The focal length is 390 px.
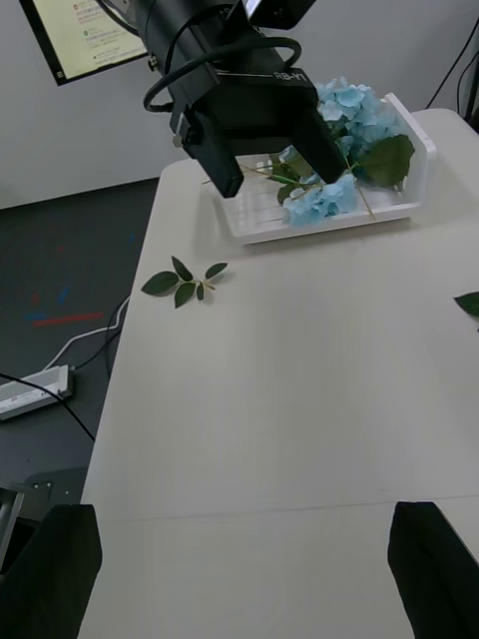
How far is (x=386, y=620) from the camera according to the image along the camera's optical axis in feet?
1.126

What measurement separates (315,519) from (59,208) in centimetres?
266.2

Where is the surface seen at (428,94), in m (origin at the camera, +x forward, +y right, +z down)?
(2.108, 1.056, -1.231)

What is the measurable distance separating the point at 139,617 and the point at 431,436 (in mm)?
360

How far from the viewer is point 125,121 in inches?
87.96

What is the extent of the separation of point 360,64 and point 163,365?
2.114 m

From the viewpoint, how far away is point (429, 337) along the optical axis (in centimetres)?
52.4

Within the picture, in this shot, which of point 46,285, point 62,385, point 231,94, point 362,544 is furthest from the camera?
point 46,285

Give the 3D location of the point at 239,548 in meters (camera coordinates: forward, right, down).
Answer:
(0.405, 0.005, 0.237)

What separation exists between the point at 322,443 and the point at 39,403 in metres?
1.330

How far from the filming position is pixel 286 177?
77.4 centimetres

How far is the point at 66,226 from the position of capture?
7.864ft

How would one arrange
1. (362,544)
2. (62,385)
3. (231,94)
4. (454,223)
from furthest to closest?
(62,385) > (454,223) > (362,544) > (231,94)

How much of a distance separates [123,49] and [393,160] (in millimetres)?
1325

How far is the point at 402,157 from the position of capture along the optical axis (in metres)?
0.688

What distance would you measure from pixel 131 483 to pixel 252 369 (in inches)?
8.38

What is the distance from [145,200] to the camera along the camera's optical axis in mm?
2408

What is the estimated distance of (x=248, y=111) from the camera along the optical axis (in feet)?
0.950

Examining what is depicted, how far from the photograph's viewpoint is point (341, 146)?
0.735 metres

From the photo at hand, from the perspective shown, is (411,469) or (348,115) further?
(348,115)

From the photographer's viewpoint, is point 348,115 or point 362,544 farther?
point 348,115

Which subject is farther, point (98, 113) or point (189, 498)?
point (98, 113)

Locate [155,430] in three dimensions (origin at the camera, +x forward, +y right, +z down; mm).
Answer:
(518, -105, 145)
